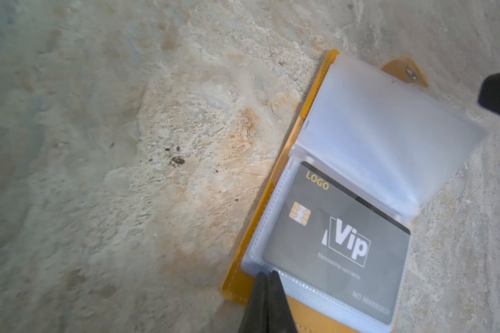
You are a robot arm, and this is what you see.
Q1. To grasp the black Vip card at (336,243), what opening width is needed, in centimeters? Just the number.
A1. 5.4

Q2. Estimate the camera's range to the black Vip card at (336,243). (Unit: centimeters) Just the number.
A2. 10.7

